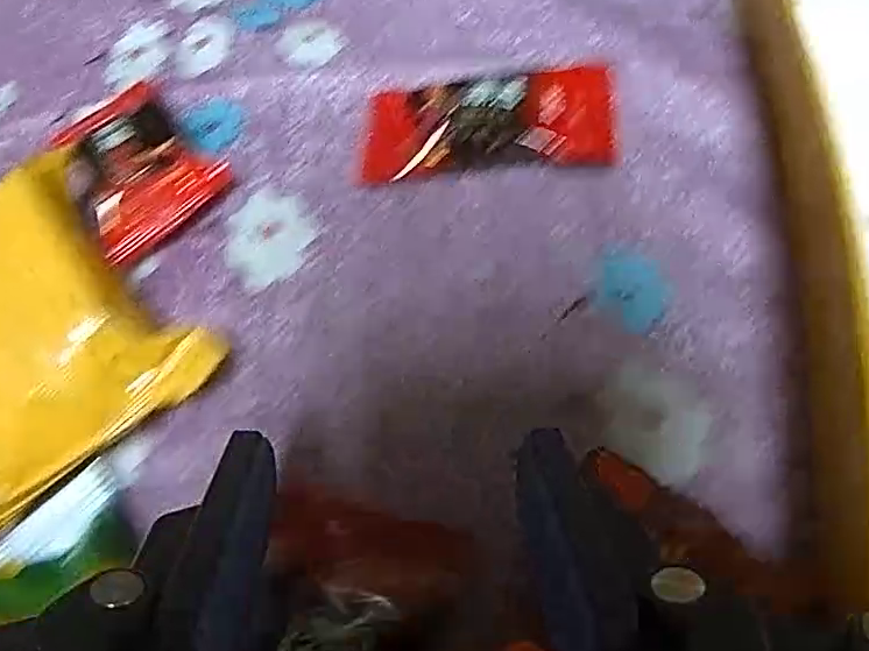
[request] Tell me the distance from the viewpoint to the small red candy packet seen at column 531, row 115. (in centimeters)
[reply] about 17.3 centimeters
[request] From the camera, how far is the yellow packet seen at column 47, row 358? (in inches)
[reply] about 5.5 inches
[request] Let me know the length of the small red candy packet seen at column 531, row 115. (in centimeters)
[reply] about 6.5 centimeters
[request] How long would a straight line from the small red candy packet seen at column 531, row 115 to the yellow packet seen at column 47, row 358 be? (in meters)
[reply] about 0.127 meters
